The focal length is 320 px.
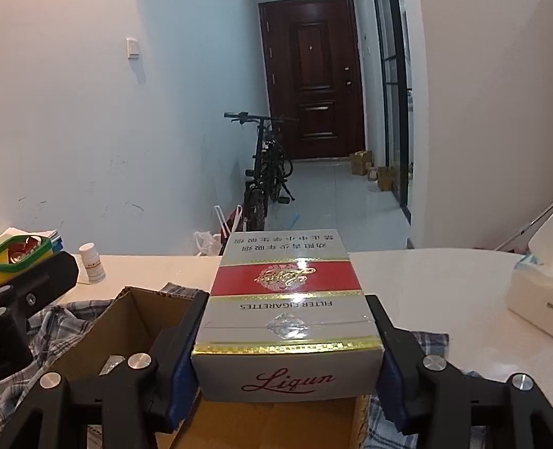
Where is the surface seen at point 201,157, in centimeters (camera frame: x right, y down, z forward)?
(-46.2, -40.8, 188.4)

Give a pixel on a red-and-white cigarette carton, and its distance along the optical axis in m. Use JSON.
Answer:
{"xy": [285, 313], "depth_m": 0.100}

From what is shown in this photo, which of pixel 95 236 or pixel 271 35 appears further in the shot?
pixel 271 35

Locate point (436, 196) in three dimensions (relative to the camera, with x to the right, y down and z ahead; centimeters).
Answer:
(77.6, -13.5, 140.9)

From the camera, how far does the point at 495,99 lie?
1155 mm

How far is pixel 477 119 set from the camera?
3.999 feet

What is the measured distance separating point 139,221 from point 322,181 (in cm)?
232.4

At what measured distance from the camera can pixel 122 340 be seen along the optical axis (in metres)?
0.245

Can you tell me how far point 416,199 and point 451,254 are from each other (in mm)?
1347

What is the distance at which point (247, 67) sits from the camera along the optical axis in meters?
2.926

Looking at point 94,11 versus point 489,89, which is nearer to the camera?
point 94,11

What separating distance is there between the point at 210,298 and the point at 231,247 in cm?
3.7

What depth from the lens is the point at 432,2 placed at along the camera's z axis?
40.88 inches

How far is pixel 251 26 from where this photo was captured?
308.2 cm

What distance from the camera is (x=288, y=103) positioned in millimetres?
3848

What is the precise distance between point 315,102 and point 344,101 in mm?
368

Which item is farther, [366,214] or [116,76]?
[366,214]

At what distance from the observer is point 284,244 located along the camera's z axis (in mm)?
143
